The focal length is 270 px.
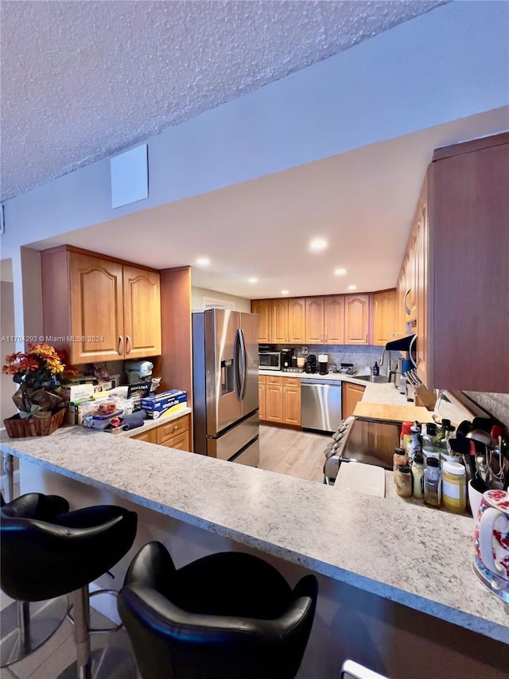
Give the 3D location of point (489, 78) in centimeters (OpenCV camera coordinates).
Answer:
(62, -69, 72)

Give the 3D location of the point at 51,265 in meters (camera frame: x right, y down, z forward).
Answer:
(-1.41, -0.51, 1.90)

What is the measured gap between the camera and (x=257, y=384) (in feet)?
11.1

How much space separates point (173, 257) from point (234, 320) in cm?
95

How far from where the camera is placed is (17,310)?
6.27 feet

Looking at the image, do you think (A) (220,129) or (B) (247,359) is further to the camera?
(B) (247,359)

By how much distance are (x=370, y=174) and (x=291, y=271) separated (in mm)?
1710

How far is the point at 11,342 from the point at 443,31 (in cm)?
301

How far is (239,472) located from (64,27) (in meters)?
1.60

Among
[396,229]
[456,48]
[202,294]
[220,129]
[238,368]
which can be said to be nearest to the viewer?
[456,48]

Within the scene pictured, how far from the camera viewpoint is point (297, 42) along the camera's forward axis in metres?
0.83

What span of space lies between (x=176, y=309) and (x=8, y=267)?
1303 millimetres

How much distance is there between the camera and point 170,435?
2.32 metres

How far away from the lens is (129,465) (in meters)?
1.24

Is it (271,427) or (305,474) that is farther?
(271,427)

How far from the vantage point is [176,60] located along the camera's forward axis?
88cm

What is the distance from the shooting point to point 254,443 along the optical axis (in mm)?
3316

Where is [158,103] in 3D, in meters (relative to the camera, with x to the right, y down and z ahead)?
(-0.37, -0.91, 1.06)

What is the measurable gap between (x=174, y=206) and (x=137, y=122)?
0.34m

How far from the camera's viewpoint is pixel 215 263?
2410 mm

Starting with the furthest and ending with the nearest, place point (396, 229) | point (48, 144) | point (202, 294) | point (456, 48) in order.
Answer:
point (202, 294) > point (396, 229) > point (48, 144) > point (456, 48)

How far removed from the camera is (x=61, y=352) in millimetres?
1863
